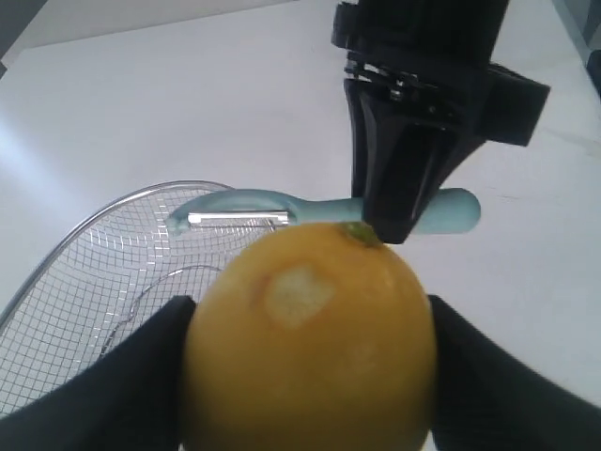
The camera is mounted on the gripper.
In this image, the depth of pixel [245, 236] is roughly 34.8 centimetres.
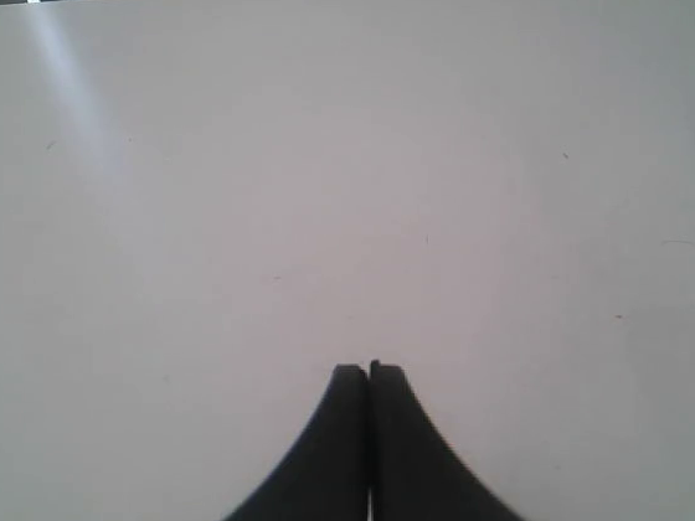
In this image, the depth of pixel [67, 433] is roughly 27.0 centimetres.
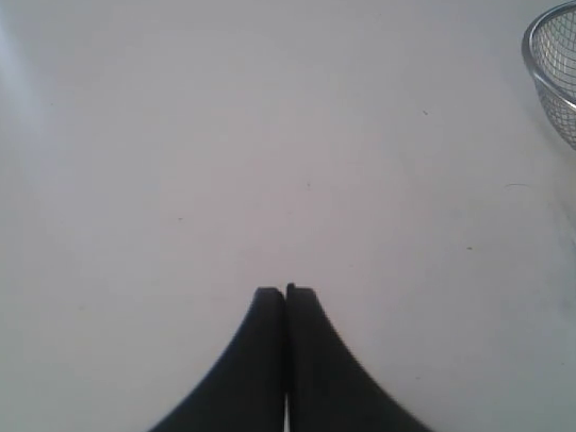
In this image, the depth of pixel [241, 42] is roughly 50.1 centimetres.
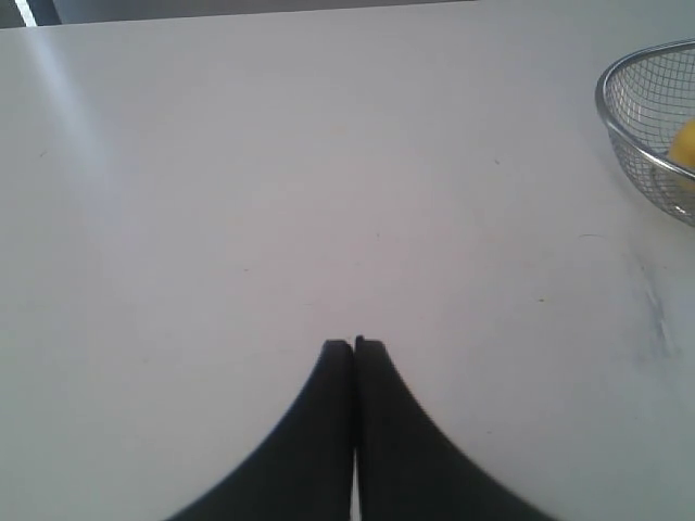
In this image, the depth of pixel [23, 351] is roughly 28.7 centimetres.
